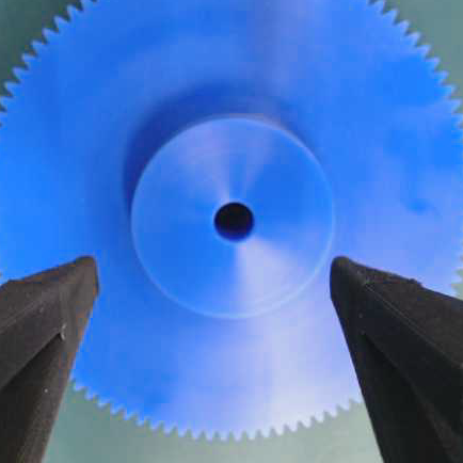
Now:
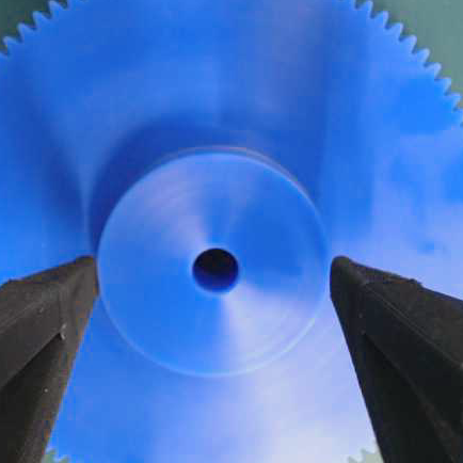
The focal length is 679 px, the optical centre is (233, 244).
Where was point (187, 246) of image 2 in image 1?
[209, 201]
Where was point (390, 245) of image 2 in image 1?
[386, 204]
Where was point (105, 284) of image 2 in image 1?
[136, 234]
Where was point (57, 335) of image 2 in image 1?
on the gripper
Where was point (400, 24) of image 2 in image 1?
[395, 10]
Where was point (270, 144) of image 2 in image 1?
[281, 114]
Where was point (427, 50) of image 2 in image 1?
[418, 33]
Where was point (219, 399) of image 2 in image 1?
[234, 342]
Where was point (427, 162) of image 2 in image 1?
[417, 131]
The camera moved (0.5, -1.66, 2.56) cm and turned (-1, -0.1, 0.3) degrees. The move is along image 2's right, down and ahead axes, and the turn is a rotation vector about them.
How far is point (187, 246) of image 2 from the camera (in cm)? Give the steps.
Match in image 1: (209, 201)
Lens distortion: small
With the camera's turn undone = (209, 201) rotated by (1, 0.1, -0.3) degrees = (210, 189)
Disparity in y = 189 - 246 = -57 px
Pixels from centre = 189 - 244 = -55 px
Depth = (focal length * move down - pixels from centre * move ahead) / disparity = (679 * (-1.66) - (-55) * 2.56) / (-57) = (-1127.14 - (-140.8)) / (-57) = -986.34 / (-57) = 17.3 cm
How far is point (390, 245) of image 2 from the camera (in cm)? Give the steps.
Match in image 1: (386, 204)
Lens distortion: small
With the camera's turn undone = (386, 204) rotated by (1, 0.1, -0.3) degrees = (387, 191)
Disparity in y = 191 - 245 = -54 px
Pixels from centre = 191 - 244 = -53 px
Depth = (focal length * move down - pixels from centre * move ahead) / disparity = (679 * (-1.66) - (-53) * 2.56) / (-54) = (-1127.14 - (-135.68)) / (-54) = -991.46 / (-54) = 18.4 cm
